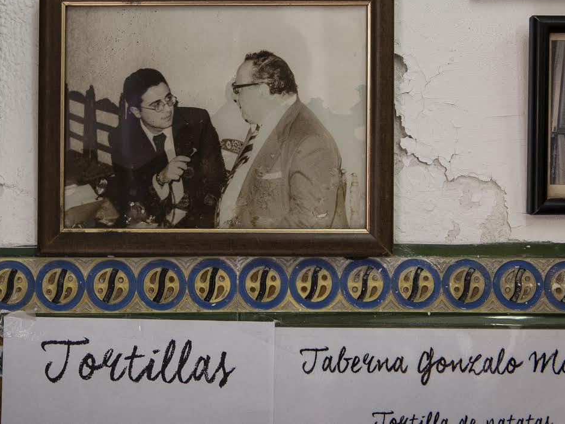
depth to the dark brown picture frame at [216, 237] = 27.8in
